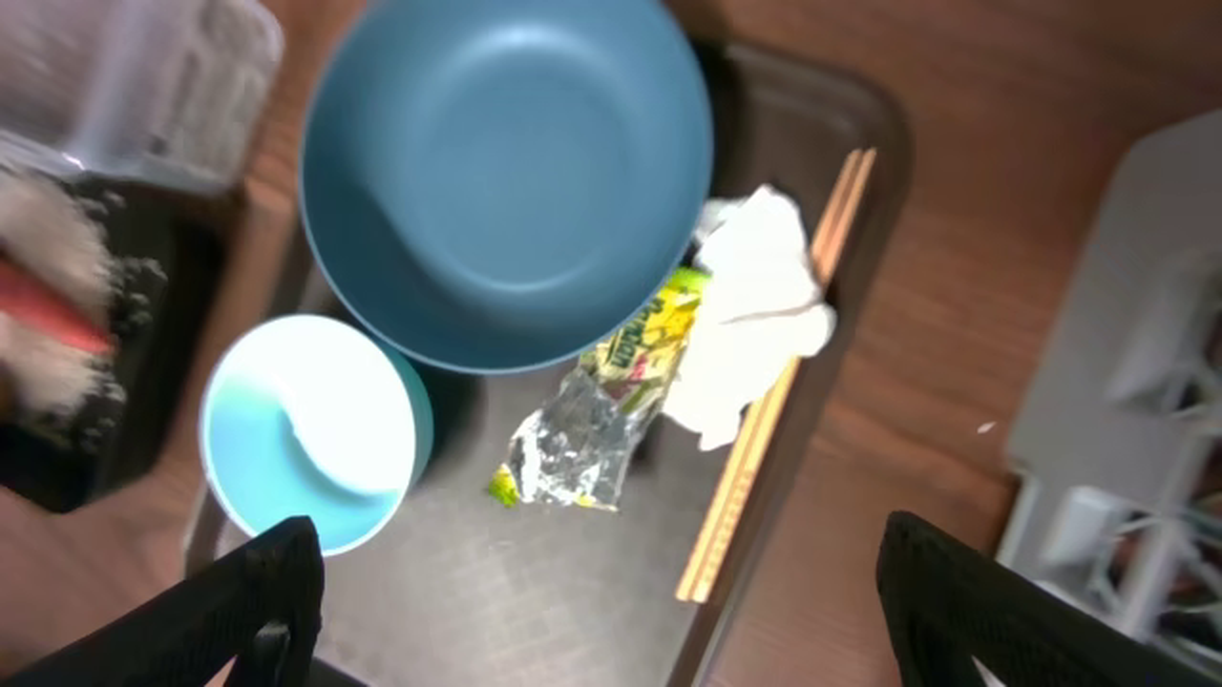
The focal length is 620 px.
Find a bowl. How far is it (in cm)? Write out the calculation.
Location: (506, 149)
Edges: (300, 187), (707, 187)
Apparent size = 707 - 300 = 407 px
Actual size ~ 20.2 cm
Distance from the camera = focal length * actual size / apparent size = 620 * 20.2 / 407 = 30.8 cm
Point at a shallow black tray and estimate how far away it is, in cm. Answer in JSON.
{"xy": [493, 594], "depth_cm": 34.0}
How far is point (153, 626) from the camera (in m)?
0.066
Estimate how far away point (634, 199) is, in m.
0.319
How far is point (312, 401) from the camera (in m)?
0.353
